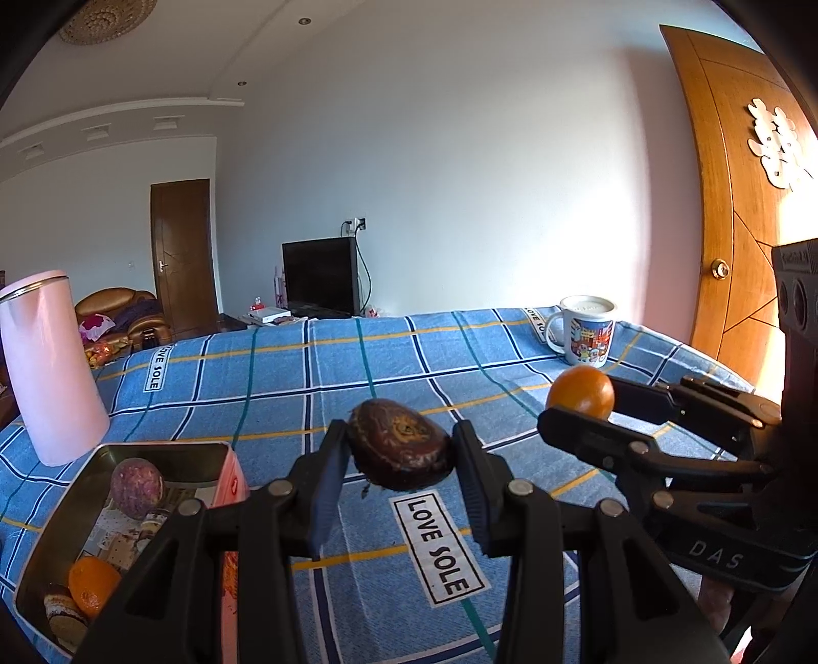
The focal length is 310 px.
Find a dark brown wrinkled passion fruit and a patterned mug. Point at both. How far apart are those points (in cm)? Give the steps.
Dark brown wrinkled passion fruit: at (402, 450), depth ≈ 10.1 cm
Patterned mug: at (589, 316), depth ≈ 39.1 cm
Gap across the image ≈ 28.4 cm
Depth gap = 39.1 − 10.1 = 29.0 cm
Distance = √(gap across the image² + depth gap²) = √(28.4² + 29.0²) = 40.6 cm
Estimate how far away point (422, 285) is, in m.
1.565
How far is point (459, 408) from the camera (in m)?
0.339
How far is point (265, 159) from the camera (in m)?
2.300
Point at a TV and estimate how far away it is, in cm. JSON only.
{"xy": [319, 268], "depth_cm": 180.7}
